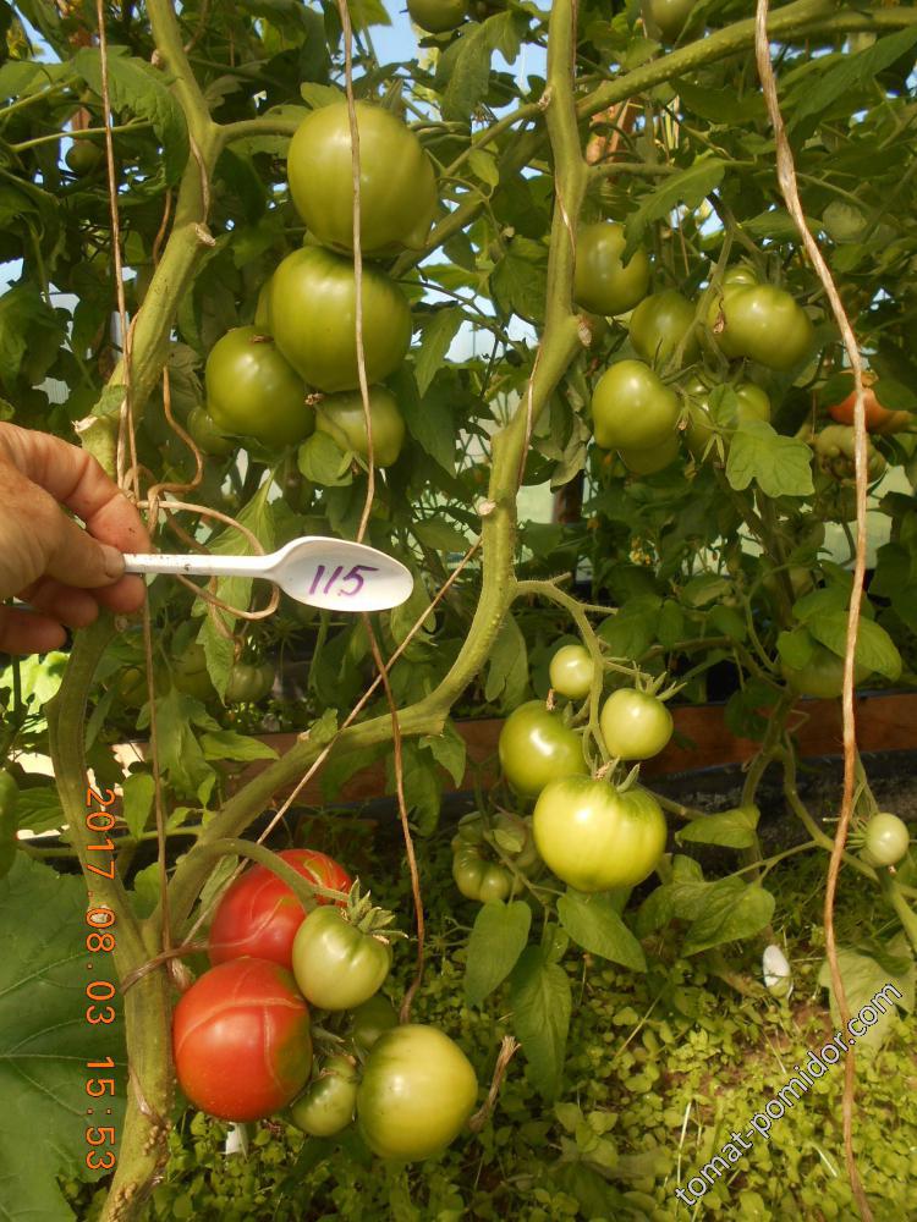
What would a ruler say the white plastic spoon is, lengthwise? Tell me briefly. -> Best guess, 0.150 metres.
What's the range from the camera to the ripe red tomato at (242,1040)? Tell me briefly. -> 0.578 metres, roughly.
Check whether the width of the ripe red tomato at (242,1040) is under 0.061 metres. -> No
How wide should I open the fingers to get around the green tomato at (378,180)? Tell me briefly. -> Best guess: 0.077 metres.
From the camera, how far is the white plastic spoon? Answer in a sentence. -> I'd say 0.600 metres.
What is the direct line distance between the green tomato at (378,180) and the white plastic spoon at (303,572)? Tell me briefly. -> Roughly 0.216 metres.
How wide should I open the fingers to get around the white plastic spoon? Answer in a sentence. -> That'd be about 0.035 metres.
